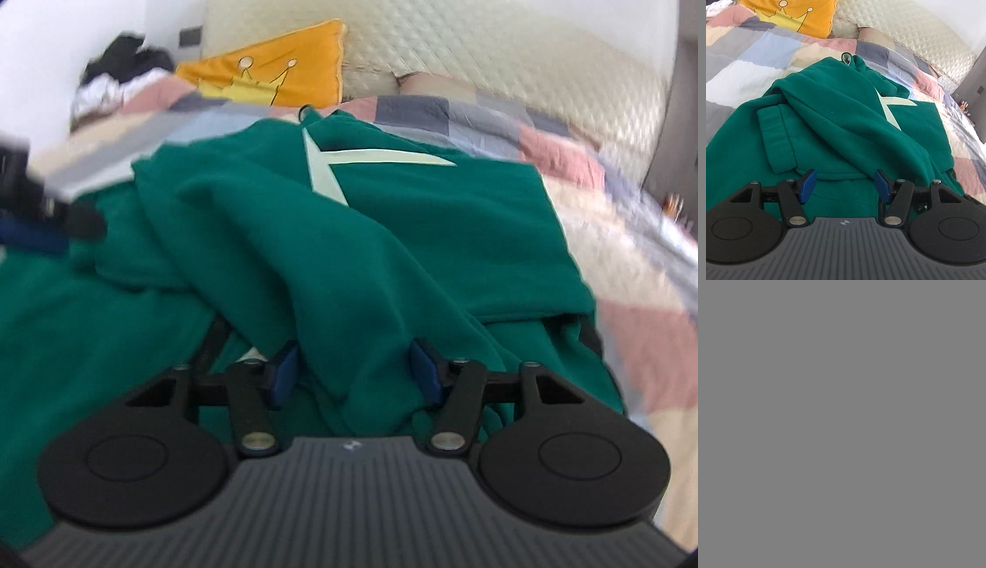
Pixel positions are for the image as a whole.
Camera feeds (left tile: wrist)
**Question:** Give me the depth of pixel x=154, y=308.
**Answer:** Somewhere near 0.177 m.

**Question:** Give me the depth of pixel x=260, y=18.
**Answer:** Somewhere near 0.847 m.

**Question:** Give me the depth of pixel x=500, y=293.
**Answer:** Somewhere near 0.222 m.

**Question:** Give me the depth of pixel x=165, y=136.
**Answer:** Somewhere near 0.537 m.

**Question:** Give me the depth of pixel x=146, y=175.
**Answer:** Somewhere near 0.257 m.

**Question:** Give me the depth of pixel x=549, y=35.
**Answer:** Somewhere near 0.707 m.

